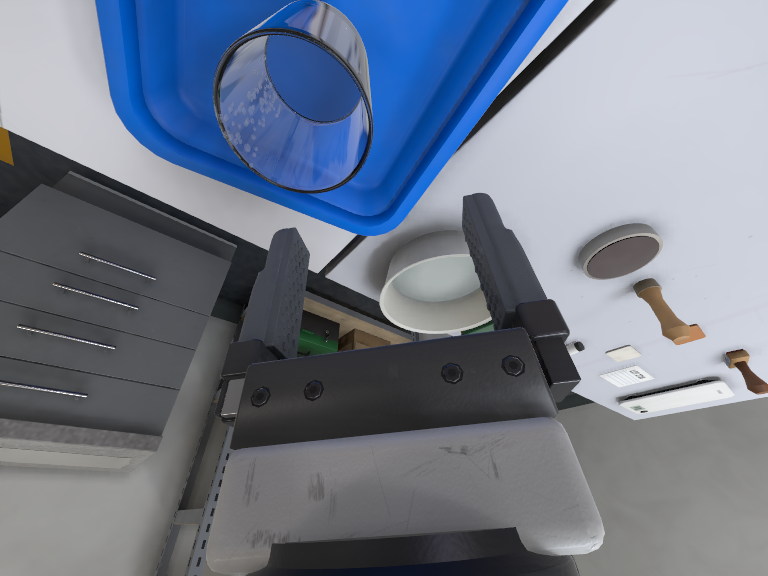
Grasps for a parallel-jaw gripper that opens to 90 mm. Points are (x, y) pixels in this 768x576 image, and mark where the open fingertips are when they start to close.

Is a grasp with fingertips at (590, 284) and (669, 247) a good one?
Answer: No

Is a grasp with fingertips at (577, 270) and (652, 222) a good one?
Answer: Yes

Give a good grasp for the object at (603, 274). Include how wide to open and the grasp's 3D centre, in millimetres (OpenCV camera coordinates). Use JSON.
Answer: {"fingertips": [[576, 268], [661, 229]], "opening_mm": 90, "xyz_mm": [279, -45, 360]}

